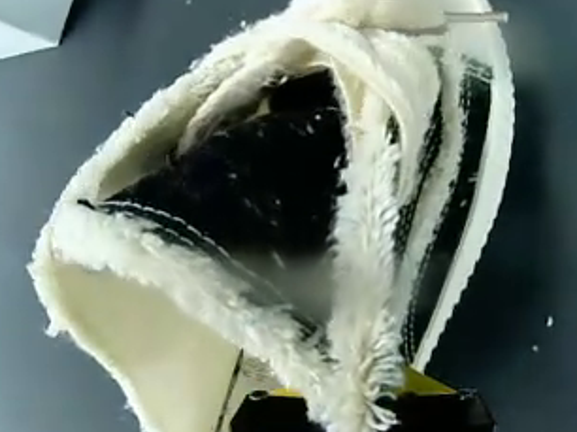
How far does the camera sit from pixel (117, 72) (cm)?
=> approx. 21.6 cm
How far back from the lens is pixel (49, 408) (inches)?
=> approx. 9.8 in
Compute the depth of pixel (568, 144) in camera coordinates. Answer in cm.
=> approx. 14.0 cm
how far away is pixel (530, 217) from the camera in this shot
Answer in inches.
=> approx. 5.8 in
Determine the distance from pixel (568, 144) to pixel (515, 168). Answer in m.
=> approx. 0.029 m
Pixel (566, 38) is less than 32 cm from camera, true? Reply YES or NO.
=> YES
